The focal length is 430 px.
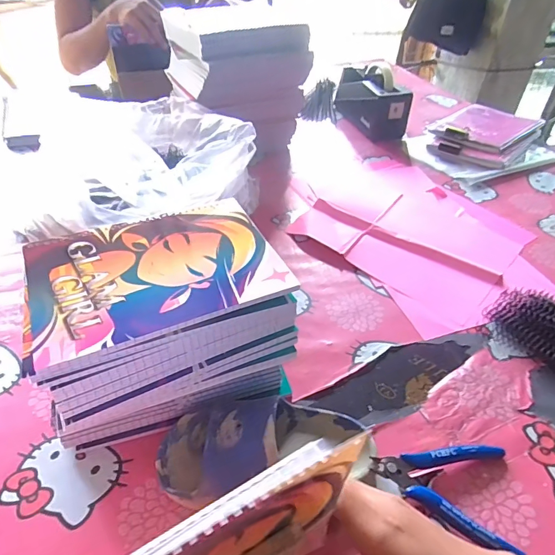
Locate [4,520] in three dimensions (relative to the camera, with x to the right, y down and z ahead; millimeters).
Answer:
(-212, 189, 332)

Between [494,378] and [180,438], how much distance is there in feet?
1.039

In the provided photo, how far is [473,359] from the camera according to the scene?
45.8 centimetres

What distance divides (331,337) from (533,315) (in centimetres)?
22.9

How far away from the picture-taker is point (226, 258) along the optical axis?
1.209 feet

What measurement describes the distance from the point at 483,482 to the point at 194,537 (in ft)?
0.983

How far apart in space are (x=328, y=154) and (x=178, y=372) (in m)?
0.647

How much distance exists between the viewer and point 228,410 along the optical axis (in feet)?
1.176

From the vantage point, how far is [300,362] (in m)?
0.449

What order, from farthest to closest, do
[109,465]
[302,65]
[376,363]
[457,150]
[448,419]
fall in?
[457,150], [302,65], [376,363], [448,419], [109,465]

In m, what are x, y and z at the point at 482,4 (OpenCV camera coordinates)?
(0.878, -1.171, 1.835)

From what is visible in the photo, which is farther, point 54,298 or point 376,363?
point 376,363

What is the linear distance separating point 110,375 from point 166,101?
47.3cm

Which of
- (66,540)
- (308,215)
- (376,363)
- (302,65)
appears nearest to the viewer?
(66,540)

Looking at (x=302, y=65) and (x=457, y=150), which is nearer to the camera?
(x=302, y=65)

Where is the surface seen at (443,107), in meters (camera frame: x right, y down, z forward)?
(0.404, -0.414, 1.042)

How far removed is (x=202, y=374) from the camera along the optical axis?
35.2 centimetres

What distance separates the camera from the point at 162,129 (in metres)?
0.661

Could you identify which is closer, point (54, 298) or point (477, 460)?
point (54, 298)

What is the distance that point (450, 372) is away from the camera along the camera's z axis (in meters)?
0.448

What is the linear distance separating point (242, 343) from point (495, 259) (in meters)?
0.407

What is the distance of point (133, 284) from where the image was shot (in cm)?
34.3

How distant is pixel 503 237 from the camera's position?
0.632m
